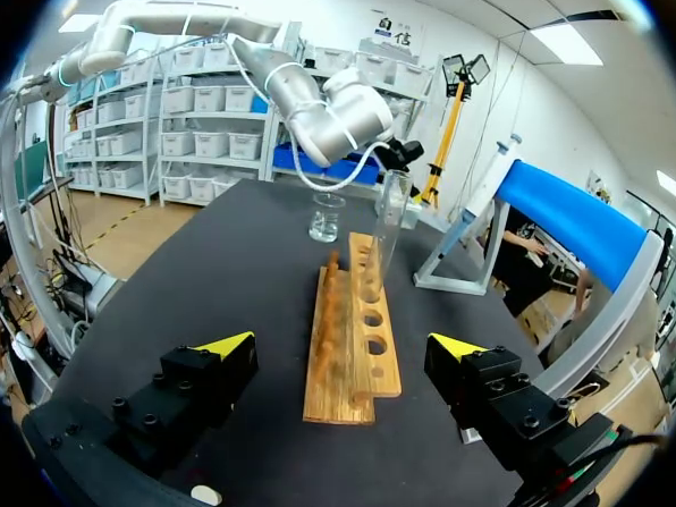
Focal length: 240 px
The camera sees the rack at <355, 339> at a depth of 0.19 meters.
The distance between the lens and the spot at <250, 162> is 1.81 meters.
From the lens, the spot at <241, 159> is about 1.84 meters away.
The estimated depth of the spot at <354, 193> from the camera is 2.23 meters.
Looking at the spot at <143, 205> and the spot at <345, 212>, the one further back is the spot at <143, 205>.
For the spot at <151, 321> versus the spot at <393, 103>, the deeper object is the spot at <393, 103>.
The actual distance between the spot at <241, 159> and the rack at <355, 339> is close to 2.05 meters.
